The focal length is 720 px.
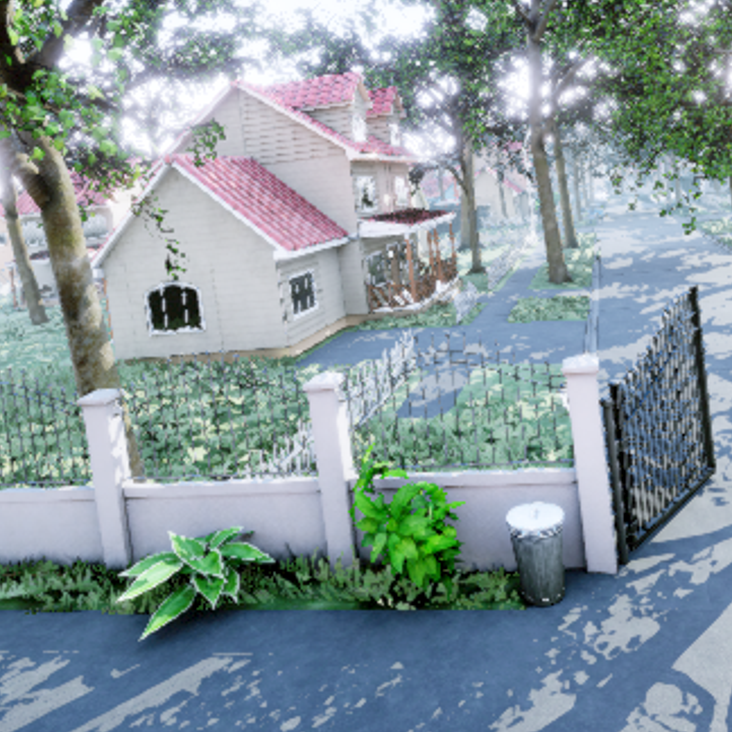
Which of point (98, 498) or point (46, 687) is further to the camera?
point (98, 498)

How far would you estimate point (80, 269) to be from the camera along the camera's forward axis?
11.7m

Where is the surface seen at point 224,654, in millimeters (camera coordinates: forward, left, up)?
(9060, 1462, -3039)

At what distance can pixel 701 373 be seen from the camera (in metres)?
10.5

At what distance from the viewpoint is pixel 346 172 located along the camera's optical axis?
85.7ft

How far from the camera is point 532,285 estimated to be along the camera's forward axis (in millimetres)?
31528

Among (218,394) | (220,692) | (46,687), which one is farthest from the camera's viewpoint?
(218,394)

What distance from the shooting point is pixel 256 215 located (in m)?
22.4

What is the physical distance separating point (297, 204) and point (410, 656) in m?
19.7

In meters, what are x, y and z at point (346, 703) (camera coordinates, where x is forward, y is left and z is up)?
(7.84, 0.10, -3.14)

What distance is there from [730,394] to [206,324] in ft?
51.4

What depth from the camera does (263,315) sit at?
2302 cm

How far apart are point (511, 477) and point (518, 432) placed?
4.82 m

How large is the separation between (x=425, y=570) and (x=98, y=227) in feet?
160

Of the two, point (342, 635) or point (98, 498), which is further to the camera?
point (98, 498)

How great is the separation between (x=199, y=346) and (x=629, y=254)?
2540cm

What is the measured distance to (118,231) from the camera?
23.6m

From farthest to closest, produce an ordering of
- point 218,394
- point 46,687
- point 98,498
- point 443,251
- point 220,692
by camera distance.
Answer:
1. point 443,251
2. point 218,394
3. point 98,498
4. point 46,687
5. point 220,692

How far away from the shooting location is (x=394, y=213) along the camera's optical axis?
29975 millimetres

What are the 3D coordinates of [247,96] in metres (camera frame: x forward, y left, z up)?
(26.55, 4.42, 10.22)

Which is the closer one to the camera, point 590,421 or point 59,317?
point 590,421

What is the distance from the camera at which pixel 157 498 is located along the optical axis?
11.0 meters

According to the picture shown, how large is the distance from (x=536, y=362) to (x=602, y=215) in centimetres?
5712
